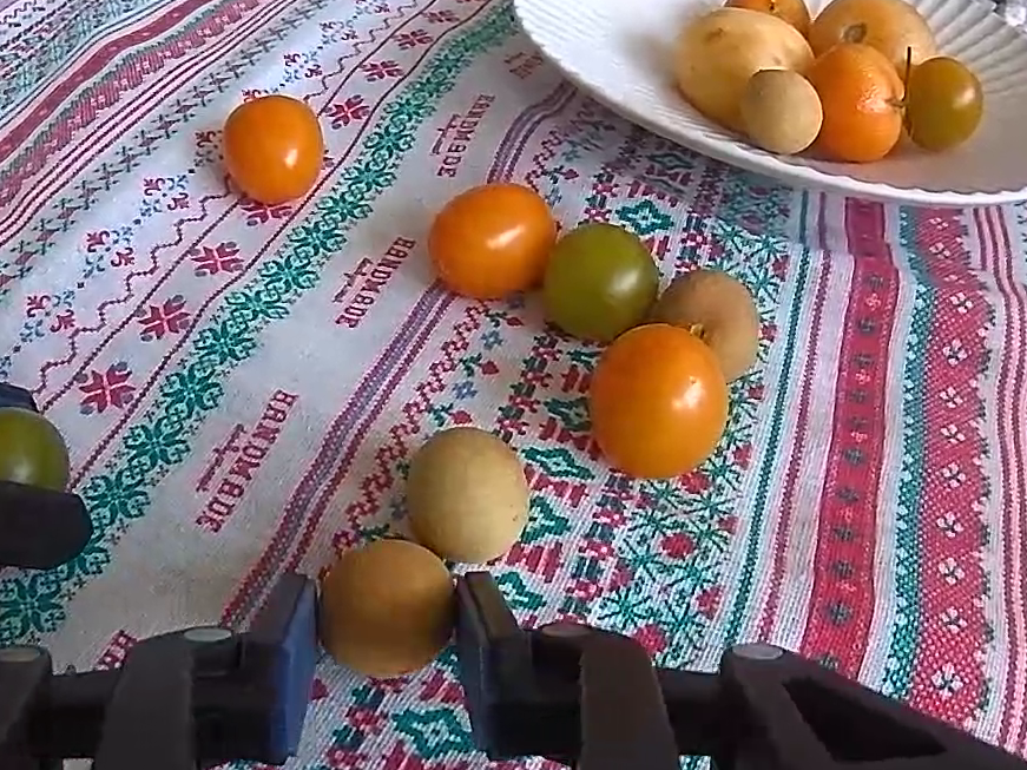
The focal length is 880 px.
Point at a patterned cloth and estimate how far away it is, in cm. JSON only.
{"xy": [1004, 482], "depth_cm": 17.7}
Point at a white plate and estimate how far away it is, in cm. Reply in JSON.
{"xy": [604, 2], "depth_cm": 30.5}
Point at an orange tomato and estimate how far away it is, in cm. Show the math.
Position in the image: (493, 237)
Endpoints: (432, 262), (555, 221)
Apparent size = √((555 - 432)² + (262 - 221)²) = 130 px
Actual size ≈ 3.5 cm
Distance from the camera = focal length × actual size / apparent size = 880 × 3.5 / 130 = 23.7 cm
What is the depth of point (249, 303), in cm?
24.2
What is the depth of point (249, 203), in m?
0.28
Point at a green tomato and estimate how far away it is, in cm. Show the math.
Position in the image: (604, 280)
Endpoints: (574, 335), (626, 231)
Apparent size = √((626 - 574)² + (335 - 231)²) = 116 px
Actual size ≈ 3.0 cm
Distance from the camera = focal length × actual size / apparent size = 880 × 3.0 / 116 = 22.8 cm
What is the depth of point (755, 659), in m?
0.09
